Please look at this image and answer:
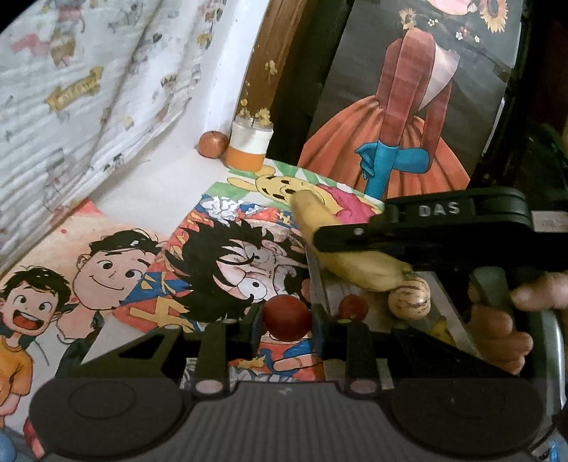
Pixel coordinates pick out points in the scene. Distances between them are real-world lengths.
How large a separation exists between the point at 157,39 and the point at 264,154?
0.317m

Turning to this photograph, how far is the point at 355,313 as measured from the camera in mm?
243

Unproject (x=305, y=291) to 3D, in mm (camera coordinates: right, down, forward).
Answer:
(20, 48, 280)

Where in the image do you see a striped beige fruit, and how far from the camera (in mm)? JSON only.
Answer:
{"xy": [409, 297], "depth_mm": 255}

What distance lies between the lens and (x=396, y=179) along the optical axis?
2.624 ft

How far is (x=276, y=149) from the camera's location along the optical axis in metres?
0.796

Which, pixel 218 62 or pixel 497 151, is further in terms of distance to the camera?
pixel 497 151

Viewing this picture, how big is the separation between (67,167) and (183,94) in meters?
0.247

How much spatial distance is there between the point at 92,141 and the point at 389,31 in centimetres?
81.3

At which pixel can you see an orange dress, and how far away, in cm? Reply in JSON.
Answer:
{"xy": [406, 182], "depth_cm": 80.2}

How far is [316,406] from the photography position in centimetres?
5.2

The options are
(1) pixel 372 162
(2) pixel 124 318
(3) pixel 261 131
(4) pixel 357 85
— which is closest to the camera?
(2) pixel 124 318

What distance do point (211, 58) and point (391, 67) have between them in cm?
52.4

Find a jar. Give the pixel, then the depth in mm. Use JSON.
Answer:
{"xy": [250, 148], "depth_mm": 483}

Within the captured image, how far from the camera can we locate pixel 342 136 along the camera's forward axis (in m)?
0.750

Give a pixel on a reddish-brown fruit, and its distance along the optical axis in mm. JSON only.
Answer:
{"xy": [213, 144], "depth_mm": 508}

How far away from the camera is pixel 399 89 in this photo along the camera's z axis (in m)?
0.645

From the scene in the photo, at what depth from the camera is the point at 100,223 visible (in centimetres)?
25.4

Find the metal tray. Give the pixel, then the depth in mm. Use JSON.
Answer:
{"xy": [318, 284], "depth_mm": 276}

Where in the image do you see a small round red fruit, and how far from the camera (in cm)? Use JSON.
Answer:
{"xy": [286, 313], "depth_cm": 14.3}

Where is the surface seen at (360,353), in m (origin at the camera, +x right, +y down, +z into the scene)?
(0.024, 0.034, 0.078)

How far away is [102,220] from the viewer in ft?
0.852

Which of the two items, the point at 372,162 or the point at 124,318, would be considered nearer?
the point at 124,318
